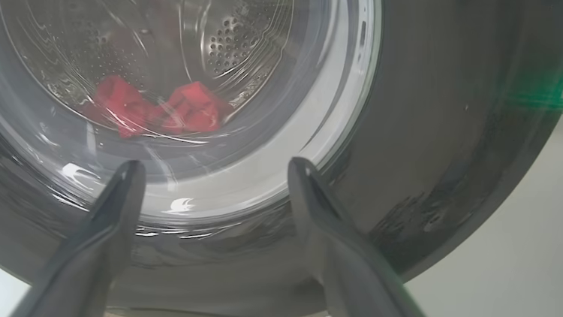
From the lens, the point at [197, 82] is about 0.387 metres away.
The depth at the point at [62, 116] is 0.346 metres.
Out of the point at [215, 74] and the point at [24, 241], the one further from the camera is the point at [215, 74].
The point at [218, 102] appears at a camera distance of 0.396 metres.
Looking through the camera, the point at [173, 17] is about 0.345 metres away.
In the real scene, the point at [218, 102] and the point at [62, 116] are separated by 0.166 metres, point to point.
